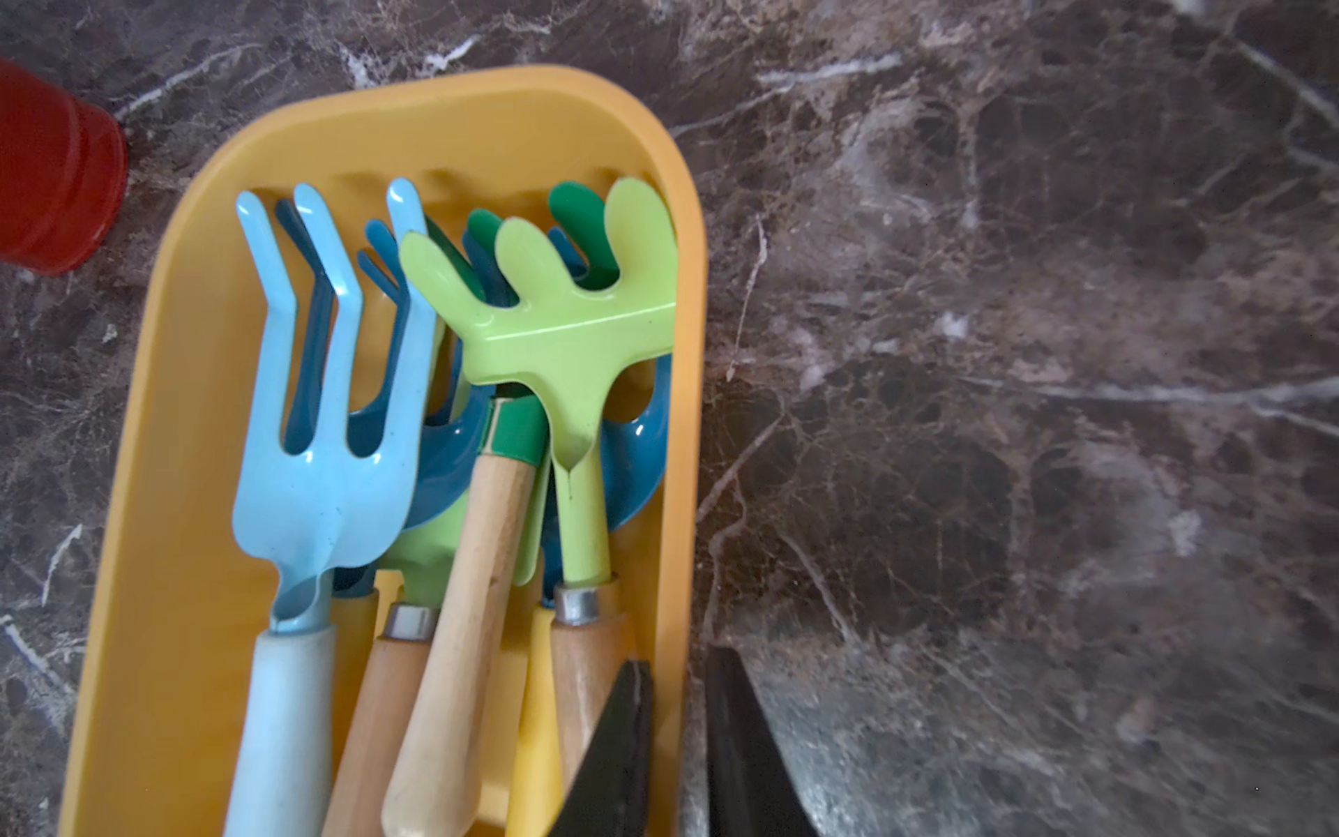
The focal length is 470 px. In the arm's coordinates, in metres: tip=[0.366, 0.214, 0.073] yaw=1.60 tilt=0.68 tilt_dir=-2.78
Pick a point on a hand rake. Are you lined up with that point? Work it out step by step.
Hand rake: at (572, 326)
Spot straight below the gripper: (666, 687)
Offset right in the picture ≈ -0.033 m
Offset up in the picture ≈ 0.080 m
Picture right, in the arm's axes = (cos(yaw), sin(yaw)) = (cos(1.60), sin(1.60)) = (-0.029, 1.000)
Picture up, in the arm's axes = (-sin(yaw), cos(yaw)) = (-1.000, -0.029)
Move = offset right · picture right + offset up · picture up = -0.033 · (-0.029, 1.000) + 0.080 · (-1.000, -0.029) = (-0.079, -0.035) m
Goal = tip + move = (0.366, 0.214) + (-0.079, -0.035) = (0.287, 0.179) m
Length of the move = √((-0.079)² + (-0.035)²) = 0.086 m
Lined up (within 0.02 m)? 0.086 ≥ 0.02, so no
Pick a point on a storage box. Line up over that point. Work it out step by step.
Storage box: at (182, 508)
Spot straight below the gripper: (666, 687)
Offset right in the picture ≈ -0.154 m
Offset up in the picture ≈ 0.033 m
Picture right, in the arm's axes = (cos(yaw), sin(yaw)) = (cos(1.60), sin(1.60)) = (-0.029, 1.000)
Picture up, in the arm's axes = (-sin(yaw), cos(yaw)) = (-1.000, -0.029)
Move = offset right · picture right + offset up · picture up = -0.154 · (-0.029, 1.000) + 0.033 · (-1.000, -0.029) = (-0.029, -0.155) m
Goal = tip + move = (0.366, 0.214) + (-0.029, -0.155) = (0.337, 0.059) m
Length of the move = √((-0.029)² + (-0.155)²) = 0.158 m
Lined up already (within 0.02 m)? 0.158 ≥ 0.02, so no
